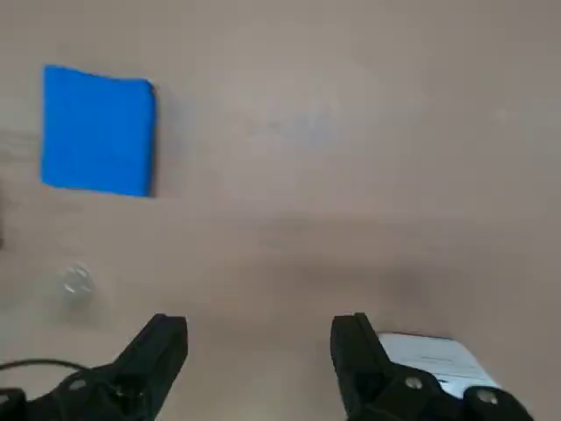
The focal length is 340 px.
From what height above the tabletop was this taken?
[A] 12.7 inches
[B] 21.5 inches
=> B
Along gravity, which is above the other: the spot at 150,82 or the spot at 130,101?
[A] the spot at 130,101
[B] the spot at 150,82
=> A
